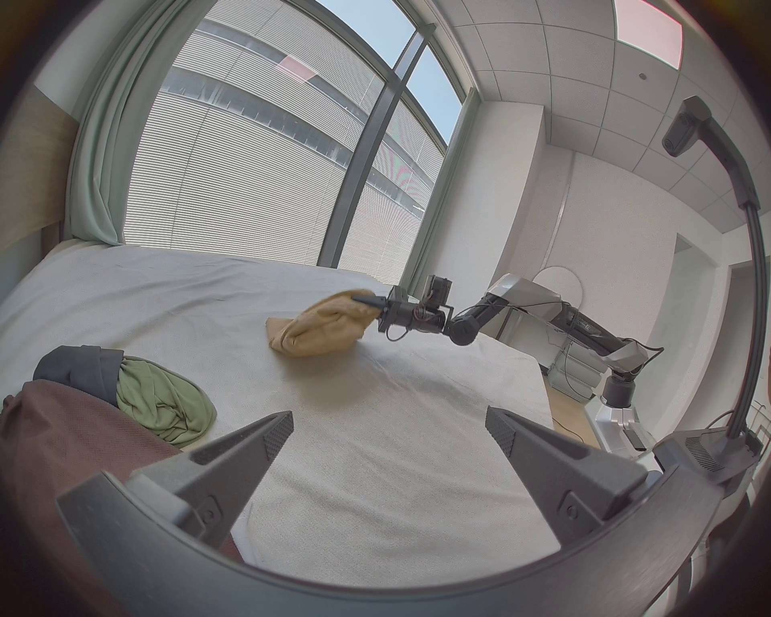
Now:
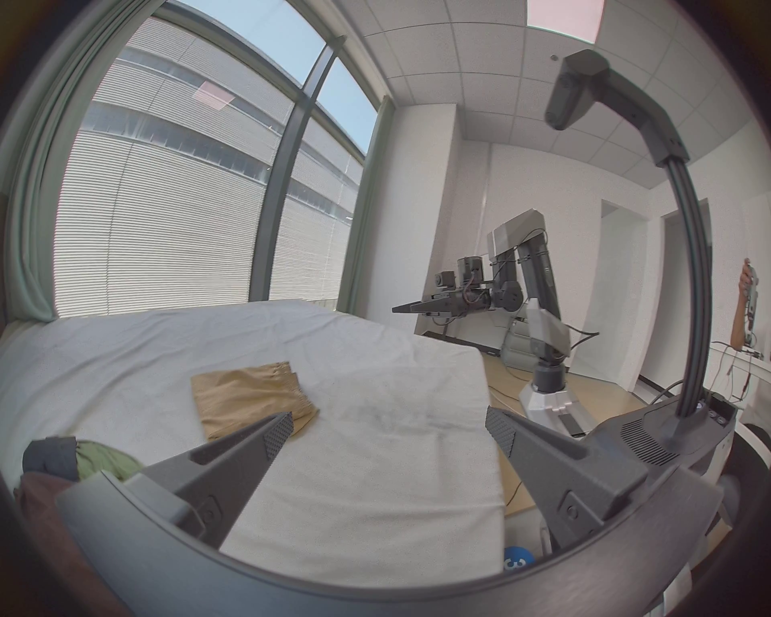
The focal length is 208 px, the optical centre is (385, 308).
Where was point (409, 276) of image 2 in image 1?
[474, 277]
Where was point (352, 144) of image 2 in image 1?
[436, 131]
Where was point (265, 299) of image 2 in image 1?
[334, 268]
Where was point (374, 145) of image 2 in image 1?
[457, 136]
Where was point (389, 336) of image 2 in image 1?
hidden
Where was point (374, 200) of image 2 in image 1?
[451, 192]
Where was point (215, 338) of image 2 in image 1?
[291, 291]
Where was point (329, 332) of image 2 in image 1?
hidden
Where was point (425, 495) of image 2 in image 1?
[502, 479]
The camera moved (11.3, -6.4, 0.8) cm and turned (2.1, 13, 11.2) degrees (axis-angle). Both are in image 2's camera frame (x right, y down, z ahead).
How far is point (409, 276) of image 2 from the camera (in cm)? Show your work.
In image 1: (474, 277)
Lens distortion: small
Without the rotation = (474, 277) rotated by (-2.1, -13, -11.2) degrees = (416, 275)
Disparity in x = 416 - 409 = 7 px, too small to triangulate
Estimated depth ≈ 216.9 cm
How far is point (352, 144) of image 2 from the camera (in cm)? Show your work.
In image 1: (436, 131)
Lens distortion: too large to triangulate
Estimated depth ≈ 188.1 cm
